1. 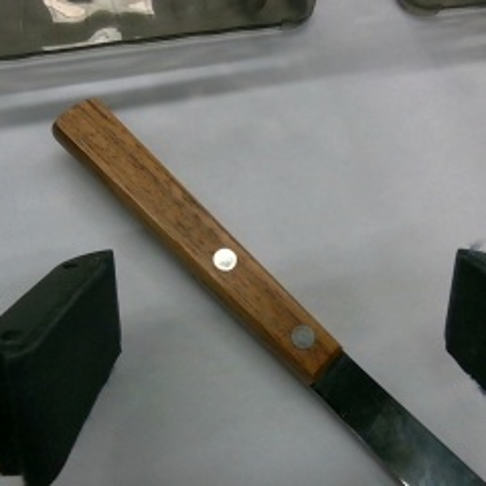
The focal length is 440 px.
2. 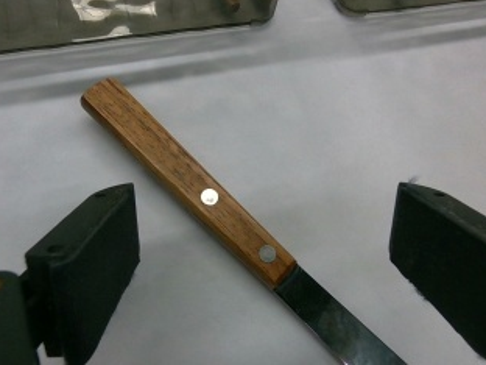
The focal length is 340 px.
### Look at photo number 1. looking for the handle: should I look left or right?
left

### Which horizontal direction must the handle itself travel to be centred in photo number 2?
right

